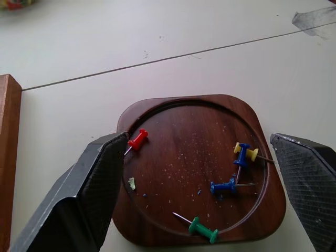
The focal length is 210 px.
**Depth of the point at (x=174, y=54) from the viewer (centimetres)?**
Approx. 20.4 cm

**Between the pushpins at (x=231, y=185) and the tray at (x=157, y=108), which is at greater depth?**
The tray

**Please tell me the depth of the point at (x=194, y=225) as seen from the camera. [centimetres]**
Approx. 11.6 cm

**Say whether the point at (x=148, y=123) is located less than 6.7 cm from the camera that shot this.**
No

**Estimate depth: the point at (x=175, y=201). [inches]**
Approx. 5.0 in

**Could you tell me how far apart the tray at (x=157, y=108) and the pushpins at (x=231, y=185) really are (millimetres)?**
Approx. 77 mm

